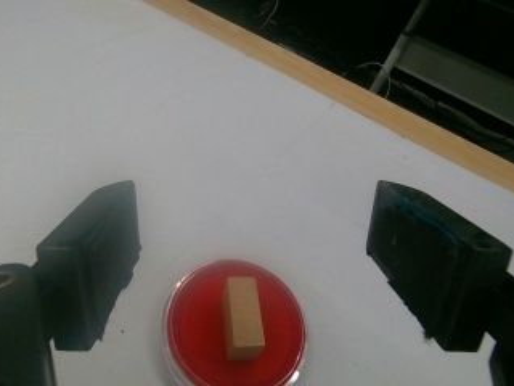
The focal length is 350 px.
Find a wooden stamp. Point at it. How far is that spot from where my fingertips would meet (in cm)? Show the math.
Where the fingertips would meet: at (253, 213), depth ≈ 11.2 cm
Wooden stamp: at (244, 317), depth ≈ 16.6 cm
Ahead = object depth − fingertip depth = 16.6 − 11.2 = 5.4 cm
Right of the fingertips ≈ 0.0 cm
Down from the fingertips ≈ 5.3 cm
Total distance = √(ahead² + right² + down²) = √(5.4² + 0.0² + 5.3²) = 7.6 cm
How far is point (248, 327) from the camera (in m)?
0.16
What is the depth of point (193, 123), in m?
0.32
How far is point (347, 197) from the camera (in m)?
0.29
